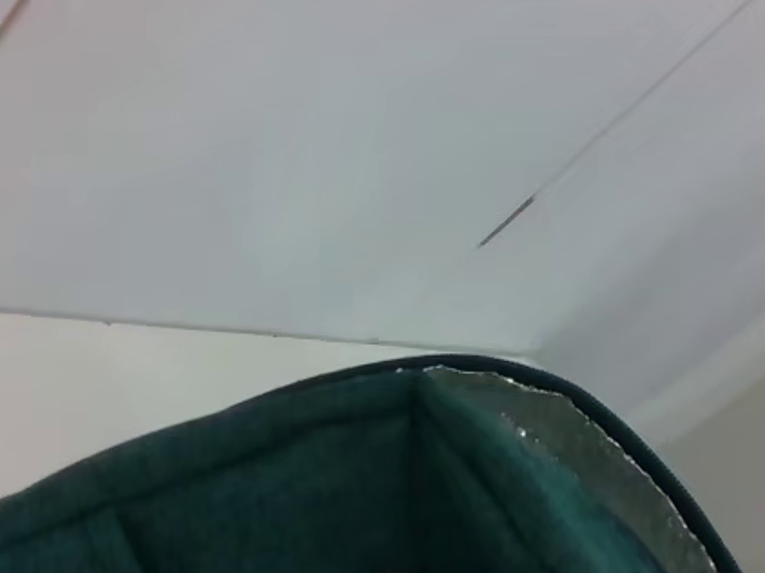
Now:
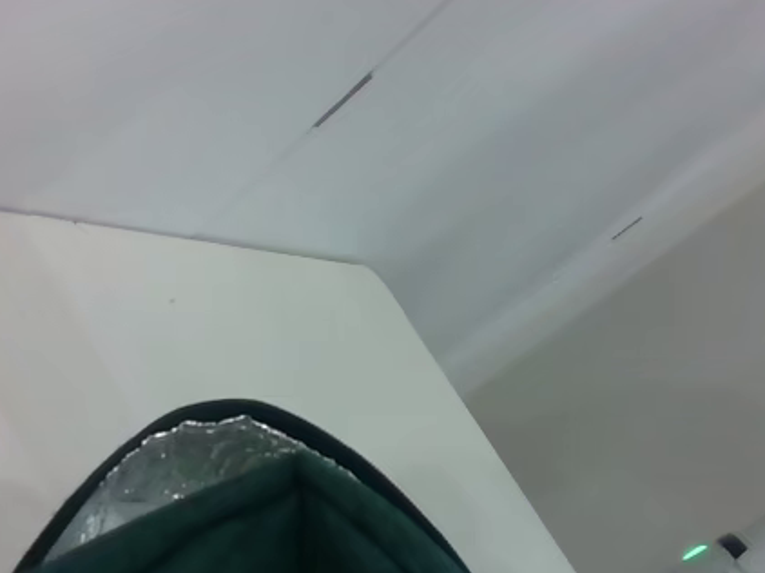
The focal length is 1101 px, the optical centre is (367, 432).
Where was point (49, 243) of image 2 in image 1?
[251, 355]
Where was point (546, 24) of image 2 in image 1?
[698, 141]
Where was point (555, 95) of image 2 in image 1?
[709, 199]
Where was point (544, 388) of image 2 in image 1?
[705, 466]
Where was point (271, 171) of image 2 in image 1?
[441, 282]
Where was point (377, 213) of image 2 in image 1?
[538, 311]
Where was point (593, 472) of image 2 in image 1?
[758, 551]
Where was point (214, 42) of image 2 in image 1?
[397, 184]
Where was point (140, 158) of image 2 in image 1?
[329, 280]
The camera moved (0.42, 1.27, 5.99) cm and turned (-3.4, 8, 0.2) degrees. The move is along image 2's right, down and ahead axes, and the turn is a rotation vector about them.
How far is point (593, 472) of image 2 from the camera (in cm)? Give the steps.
In image 1: (758, 551)
Lens distortion: small
Corrected for the turn = (758, 551) rotated by (3.4, -8, -0.2) degrees = (591, 481)
Shift in y = 481 - 472 = 9 px, too small to triangulate
Depth by eye ≈ 151.0 cm
